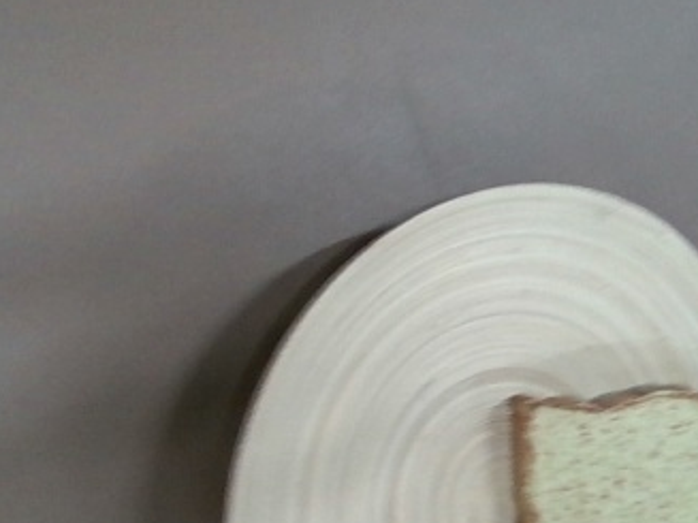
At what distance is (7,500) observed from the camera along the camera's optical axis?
315mm

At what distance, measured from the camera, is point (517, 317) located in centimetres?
39.0

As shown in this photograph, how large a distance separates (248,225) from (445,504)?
159 millimetres

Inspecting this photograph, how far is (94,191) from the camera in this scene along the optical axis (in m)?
0.34

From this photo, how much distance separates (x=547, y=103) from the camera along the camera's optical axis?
1.450 ft

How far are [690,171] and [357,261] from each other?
0.24m

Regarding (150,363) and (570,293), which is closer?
(150,363)

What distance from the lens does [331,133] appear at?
387mm

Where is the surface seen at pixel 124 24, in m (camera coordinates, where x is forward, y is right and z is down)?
(0.348, -0.092, -0.096)

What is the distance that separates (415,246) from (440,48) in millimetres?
113

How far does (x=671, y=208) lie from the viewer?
476 mm

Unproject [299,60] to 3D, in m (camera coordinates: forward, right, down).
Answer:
(0.382, -0.022, -0.088)

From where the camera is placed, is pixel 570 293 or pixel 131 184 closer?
pixel 131 184

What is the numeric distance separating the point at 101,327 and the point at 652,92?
0.32 m

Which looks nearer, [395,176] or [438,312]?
[438,312]

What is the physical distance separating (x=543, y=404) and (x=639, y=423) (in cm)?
5.2

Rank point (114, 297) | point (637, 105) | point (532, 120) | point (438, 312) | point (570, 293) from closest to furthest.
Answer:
1. point (114, 297)
2. point (438, 312)
3. point (570, 293)
4. point (532, 120)
5. point (637, 105)

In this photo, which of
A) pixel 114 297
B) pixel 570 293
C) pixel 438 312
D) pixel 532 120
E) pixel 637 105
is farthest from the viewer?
pixel 637 105

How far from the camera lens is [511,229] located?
0.38 meters

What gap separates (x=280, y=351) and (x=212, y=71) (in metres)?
0.12

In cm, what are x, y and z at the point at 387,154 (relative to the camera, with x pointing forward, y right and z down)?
(40.0, 1.8, -4.9)

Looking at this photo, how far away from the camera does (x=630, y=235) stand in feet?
1.32

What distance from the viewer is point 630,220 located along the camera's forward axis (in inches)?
15.78
